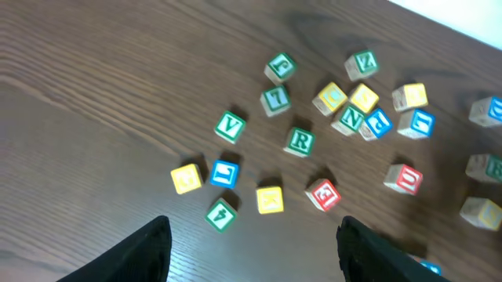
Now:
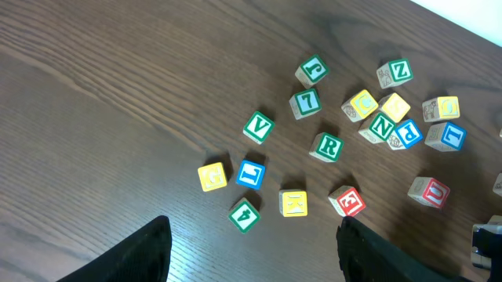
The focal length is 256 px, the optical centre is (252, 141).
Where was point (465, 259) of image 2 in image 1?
[446, 244]
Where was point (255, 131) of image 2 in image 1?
[226, 130]
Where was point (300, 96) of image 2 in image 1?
[269, 93]
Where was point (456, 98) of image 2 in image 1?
[422, 85]
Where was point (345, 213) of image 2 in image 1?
[321, 206]
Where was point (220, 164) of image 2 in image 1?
[192, 165]
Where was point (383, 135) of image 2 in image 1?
[353, 126]
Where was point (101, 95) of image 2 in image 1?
[71, 106]
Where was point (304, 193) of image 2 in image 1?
[279, 188]
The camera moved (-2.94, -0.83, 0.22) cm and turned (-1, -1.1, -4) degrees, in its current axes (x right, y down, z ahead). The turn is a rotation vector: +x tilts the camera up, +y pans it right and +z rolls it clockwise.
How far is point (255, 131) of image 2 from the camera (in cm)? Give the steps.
In image 1: (226, 130)
Lens distortion: small
Without the rotation = (226, 130) rotated by (1, 1.1, 4) degrees = (232, 124)
Parallax in x = 232 - 255 = -23 px
Pixels from centre = 232 - 252 = -20 px
Depth = (focal length × move right - pixels from centre × move ahead) / parallax = (256 × (-2.94) - (-20) × 0.22) / (-23) = (-752.64 - (-4.4)) / (-23) = -748.24 / (-23) = 32.5 cm
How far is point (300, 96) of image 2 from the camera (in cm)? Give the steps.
In image 1: (269, 93)
Lens distortion: small
Without the rotation = (269, 93) rotated by (1, 1.1, 4) degrees = (277, 90)
Parallax in x = 277 - 300 = -23 px
Pixels from centre = 277 - 252 = 25 px
Depth = (focal length × move right - pixels from centre × move ahead) / parallax = (256 × (-2.94) - 25 × 0.22) / (-23) = (-752.64 - 5.5) / (-23) = -758.14 / (-23) = 33.0 cm
